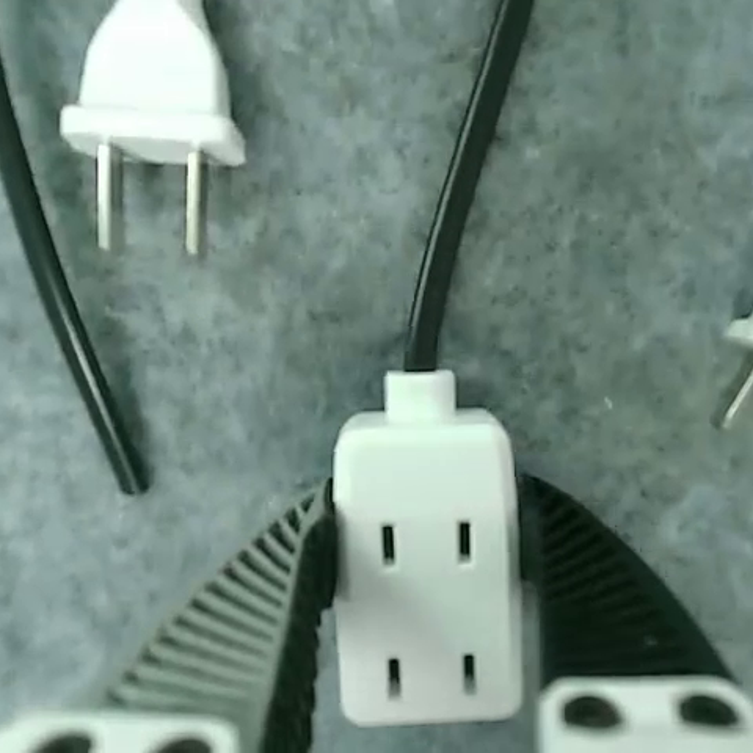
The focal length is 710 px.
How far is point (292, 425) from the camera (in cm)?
12.3
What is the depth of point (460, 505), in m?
0.106
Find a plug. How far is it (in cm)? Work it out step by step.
Pixel: (154, 94)
Edges: (75, 149), (230, 108)
Size in the image = √((230 − 75)² + (149 − 108)²) = 160 px
True size ≈ 2.2 cm
Depth = focal length × true size / size in the image = 710 × 2.2 / 160 = 9.8 cm
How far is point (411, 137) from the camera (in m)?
0.108
